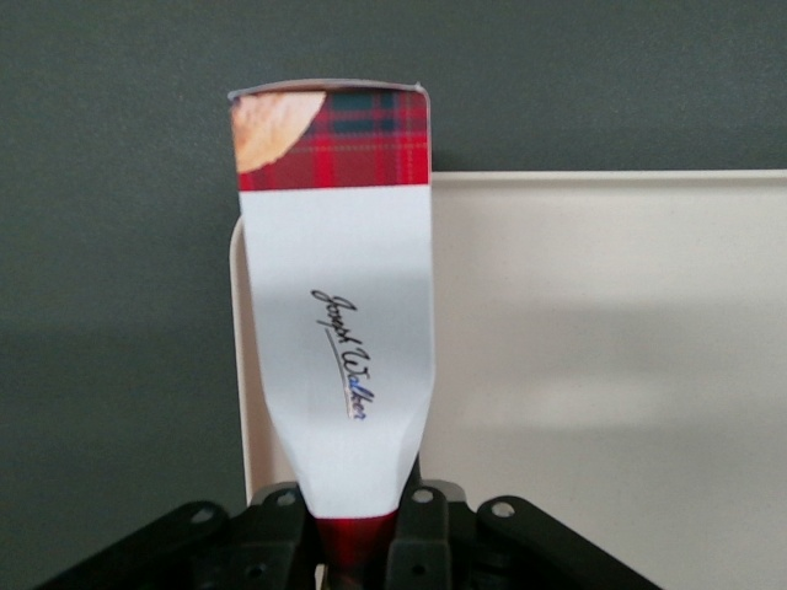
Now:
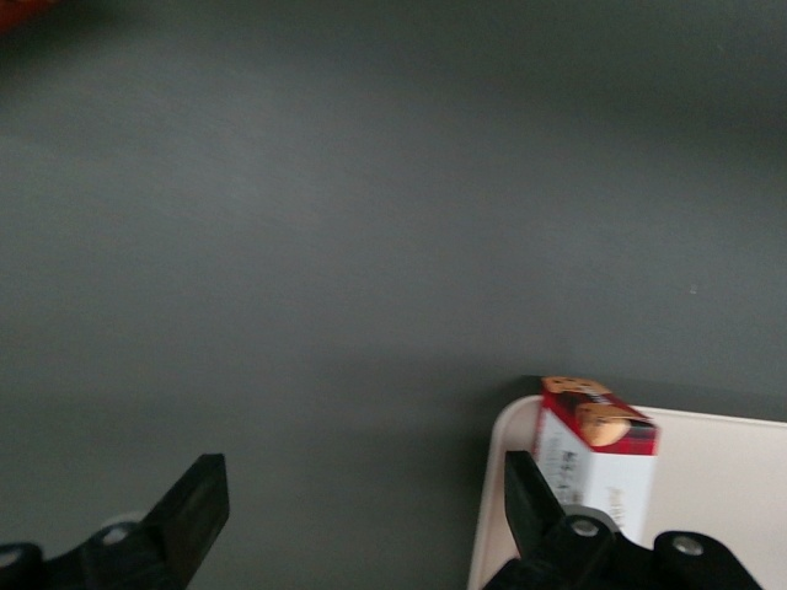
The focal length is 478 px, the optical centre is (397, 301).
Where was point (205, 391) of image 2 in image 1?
out of view
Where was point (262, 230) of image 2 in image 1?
out of view
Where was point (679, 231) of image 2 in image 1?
out of view
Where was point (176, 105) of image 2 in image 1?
out of view
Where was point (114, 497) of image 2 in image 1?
out of view
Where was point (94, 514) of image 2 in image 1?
out of view
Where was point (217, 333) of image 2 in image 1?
out of view
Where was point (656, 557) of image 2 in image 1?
on the gripper
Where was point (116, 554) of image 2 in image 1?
on the gripper
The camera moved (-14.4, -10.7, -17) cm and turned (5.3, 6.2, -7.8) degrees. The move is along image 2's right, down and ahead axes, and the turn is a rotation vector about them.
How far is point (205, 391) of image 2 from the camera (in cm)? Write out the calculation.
In image 1: out of view, so can't triangulate
Depth by eye ~ 34.6 cm
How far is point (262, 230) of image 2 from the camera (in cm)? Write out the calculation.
In image 1: out of view, so can't triangulate
Depth by eye ~ 34.0 cm
